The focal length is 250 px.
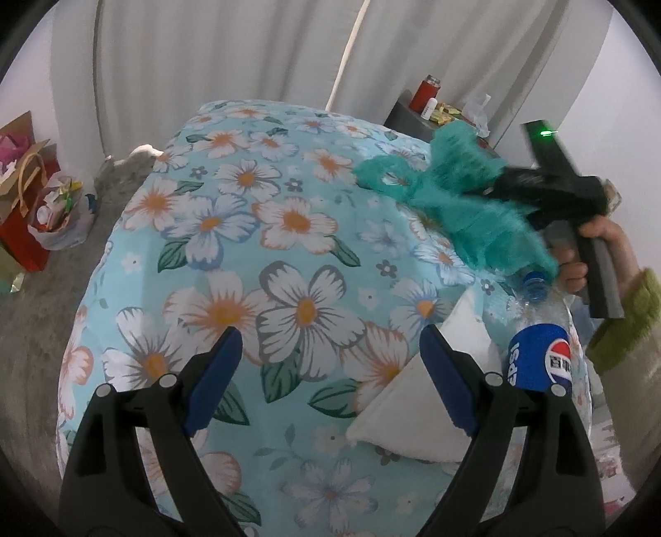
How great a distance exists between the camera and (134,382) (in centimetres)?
9.5

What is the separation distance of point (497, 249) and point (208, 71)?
1085 mm

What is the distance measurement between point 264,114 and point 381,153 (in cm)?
17.8

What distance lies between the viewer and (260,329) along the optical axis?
141 mm

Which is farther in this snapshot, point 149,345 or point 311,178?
point 311,178

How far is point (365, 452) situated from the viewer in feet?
0.374

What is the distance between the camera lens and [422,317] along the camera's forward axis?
18.0 centimetres

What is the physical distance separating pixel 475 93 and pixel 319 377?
1481 mm

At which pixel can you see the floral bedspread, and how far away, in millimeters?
(256, 256), 169 millimeters

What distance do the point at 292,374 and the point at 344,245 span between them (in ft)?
0.352

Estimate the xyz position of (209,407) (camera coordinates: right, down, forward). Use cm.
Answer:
(-4.2, 4.9, 6.9)

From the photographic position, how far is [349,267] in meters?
0.188

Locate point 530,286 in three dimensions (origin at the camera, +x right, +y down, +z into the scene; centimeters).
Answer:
(21.8, 2.5, 21.5)

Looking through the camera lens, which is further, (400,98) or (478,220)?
(400,98)

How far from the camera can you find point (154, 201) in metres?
0.166

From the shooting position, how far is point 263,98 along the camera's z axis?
0.857 metres

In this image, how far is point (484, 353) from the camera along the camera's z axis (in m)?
0.164

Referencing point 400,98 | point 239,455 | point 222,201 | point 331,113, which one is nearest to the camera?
point 239,455

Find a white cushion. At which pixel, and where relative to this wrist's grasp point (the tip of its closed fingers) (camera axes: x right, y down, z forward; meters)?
(417,417), offset (0.054, 0.063, 0.003)
